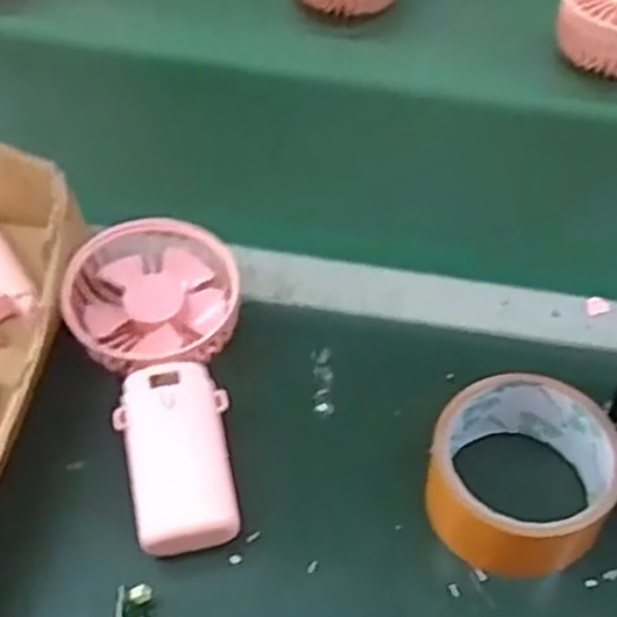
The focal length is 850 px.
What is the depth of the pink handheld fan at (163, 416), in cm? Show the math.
Opposite edges: (151, 217), (149, 555)
Real size ~ 17.3 cm
Size in the image = sqrt((151 - 149)**2 + (555 - 217)**2) = 338 px
Depth = focal length * real size / size in the image = 850 * 17.3 / 338 = 43.5 cm
